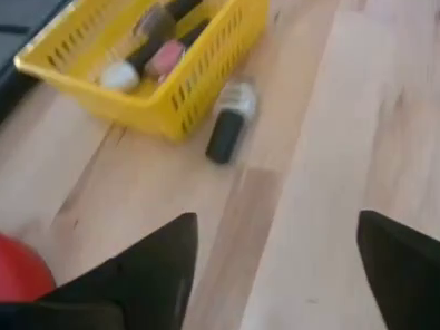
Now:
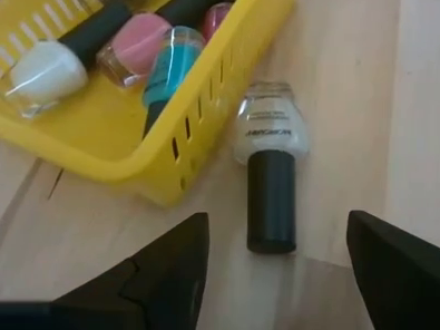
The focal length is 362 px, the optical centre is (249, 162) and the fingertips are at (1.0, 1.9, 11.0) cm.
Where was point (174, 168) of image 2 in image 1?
[177, 114]
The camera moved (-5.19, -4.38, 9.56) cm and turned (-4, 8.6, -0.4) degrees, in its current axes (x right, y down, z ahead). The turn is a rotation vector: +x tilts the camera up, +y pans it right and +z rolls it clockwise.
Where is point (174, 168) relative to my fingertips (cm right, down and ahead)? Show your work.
Same point in image 1: (177, 114)
Lens distortion: small
Without the rotation = (177, 114) rotated by (4, -8.6, 0.4) degrees = (117, 85)
Disparity in y = 85 - 168 = -83 px
Pixels from centre = 85 - 162 = -77 px
Depth = (focal length * move down - pixels from centre * move ahead) / disparity = (362 * (-4.38) - (-77) * 9.56) / (-83) = (-1585.56 - (-736.12)) / (-83) = -849.44 / (-83) = 10.2 cm
Right of the camera = (x - centre x) * depth / focal length = (174 - 249) * 10.2 / 362 = -2.1 cm
Down from the camera = (y - centre y) * depth / focal length = (168 - 162) * 10.2 / 362 = 0.2 cm
From the fingertips = (right, down, depth) - fingertips = (-2.1, 0.2, 10.2) - (1.0, 1.9, 11.0) = (-3.1, -1.7, -0.8) cm
Between the fingers? no
